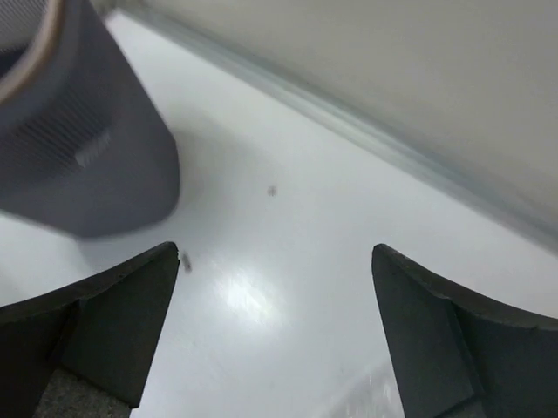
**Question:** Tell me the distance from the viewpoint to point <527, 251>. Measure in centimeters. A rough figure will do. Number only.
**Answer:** 44

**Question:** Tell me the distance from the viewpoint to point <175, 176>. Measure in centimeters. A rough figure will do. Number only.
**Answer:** 53

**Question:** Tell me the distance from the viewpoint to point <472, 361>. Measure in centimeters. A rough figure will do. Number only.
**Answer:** 7

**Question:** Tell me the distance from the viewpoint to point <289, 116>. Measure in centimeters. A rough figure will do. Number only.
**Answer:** 58

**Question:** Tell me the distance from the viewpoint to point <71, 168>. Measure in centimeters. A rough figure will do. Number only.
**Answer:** 36

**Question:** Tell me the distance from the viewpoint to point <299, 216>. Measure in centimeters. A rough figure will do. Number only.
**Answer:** 50

